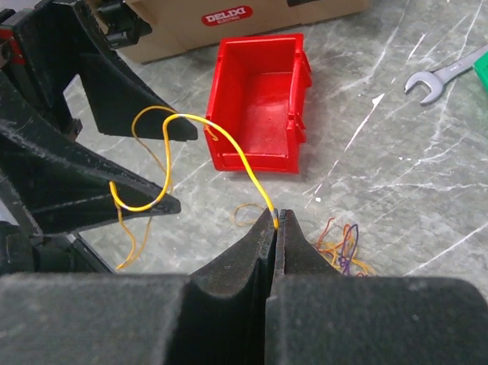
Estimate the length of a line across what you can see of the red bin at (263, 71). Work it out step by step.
True size ≈ 12.4 cm
Opposite edges: (210, 95), (303, 105)
Size in pixels = √((303 − 210)² + (105 − 95)²) = 94 px
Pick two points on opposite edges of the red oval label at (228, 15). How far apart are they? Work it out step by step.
True size ≈ 7.8 cm
Opposite edges: (203, 22), (252, 9)
Size in pixels = √((252 − 203)² + (22 − 9)²) = 51 px
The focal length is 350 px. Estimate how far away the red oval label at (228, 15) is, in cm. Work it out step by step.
Depth = focal length × true size / size in pixels = 350 × 7.8 / 51 = 53.5 cm
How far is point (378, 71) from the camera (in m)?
0.506
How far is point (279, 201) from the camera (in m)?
0.484
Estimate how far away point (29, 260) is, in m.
0.437
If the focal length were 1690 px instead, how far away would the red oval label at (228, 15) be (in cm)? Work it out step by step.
Depth = focal length × true size / size in pixels = 1690 × 7.8 / 51 = 258.5 cm
